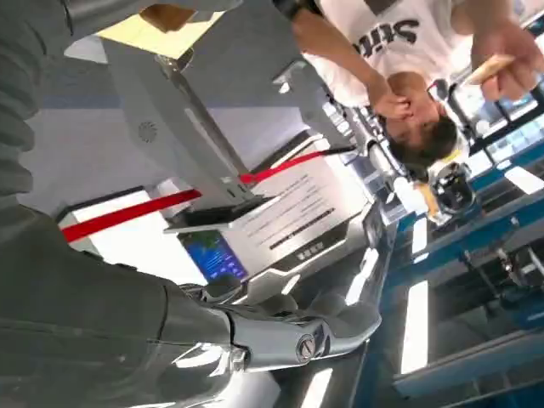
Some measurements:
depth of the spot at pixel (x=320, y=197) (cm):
797
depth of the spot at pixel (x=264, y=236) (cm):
842
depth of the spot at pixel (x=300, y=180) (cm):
804
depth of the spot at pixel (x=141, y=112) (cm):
154
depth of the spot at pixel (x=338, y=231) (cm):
796
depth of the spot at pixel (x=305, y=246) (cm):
821
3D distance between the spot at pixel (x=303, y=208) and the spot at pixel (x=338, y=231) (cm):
92
